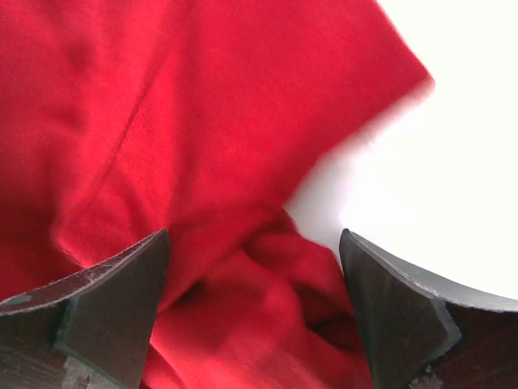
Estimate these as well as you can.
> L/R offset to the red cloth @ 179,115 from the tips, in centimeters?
left 3 cm
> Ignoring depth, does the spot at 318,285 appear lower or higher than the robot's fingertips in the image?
lower
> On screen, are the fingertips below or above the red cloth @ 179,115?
below
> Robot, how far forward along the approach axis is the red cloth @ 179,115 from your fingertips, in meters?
about 0.04 m
